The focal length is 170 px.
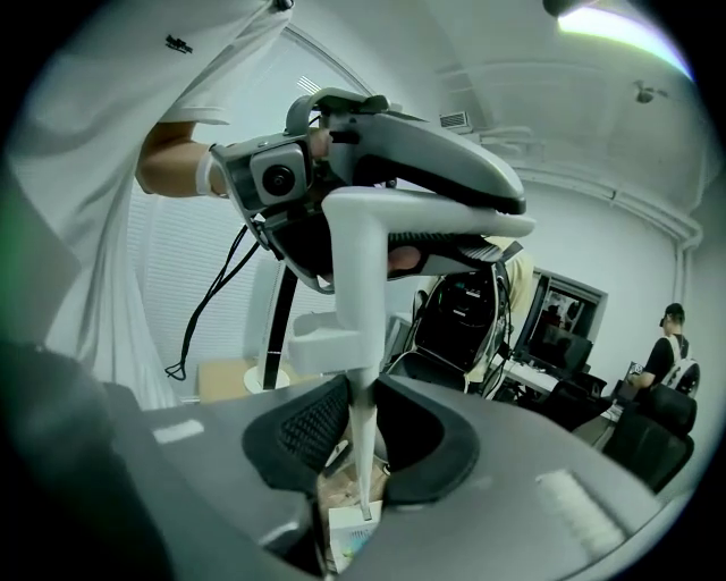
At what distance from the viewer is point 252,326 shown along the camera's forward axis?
0.917m

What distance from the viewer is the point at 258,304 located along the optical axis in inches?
35.75

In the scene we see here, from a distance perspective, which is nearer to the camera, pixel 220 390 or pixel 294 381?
pixel 220 390

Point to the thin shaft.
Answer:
(363,448)

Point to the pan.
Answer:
(346, 537)

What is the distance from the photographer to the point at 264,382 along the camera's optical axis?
0.767 metres

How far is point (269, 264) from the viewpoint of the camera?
89.1 centimetres

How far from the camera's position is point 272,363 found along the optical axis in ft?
2.531

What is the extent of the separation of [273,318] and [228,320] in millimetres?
348

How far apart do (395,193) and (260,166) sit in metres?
0.076

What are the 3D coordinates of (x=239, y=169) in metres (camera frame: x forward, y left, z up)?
(0.075, 0.071, 0.072)

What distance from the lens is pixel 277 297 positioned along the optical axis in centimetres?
72.9

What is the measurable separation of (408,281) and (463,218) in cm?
198.7

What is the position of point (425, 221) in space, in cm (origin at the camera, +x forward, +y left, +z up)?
(8.8, -3.6, 3.9)

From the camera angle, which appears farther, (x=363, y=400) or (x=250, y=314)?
(x=250, y=314)

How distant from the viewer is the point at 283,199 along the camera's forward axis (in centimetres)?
8.9

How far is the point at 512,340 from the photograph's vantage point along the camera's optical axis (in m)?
1.632

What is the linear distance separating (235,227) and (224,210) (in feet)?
0.331

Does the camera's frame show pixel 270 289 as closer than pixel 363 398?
No
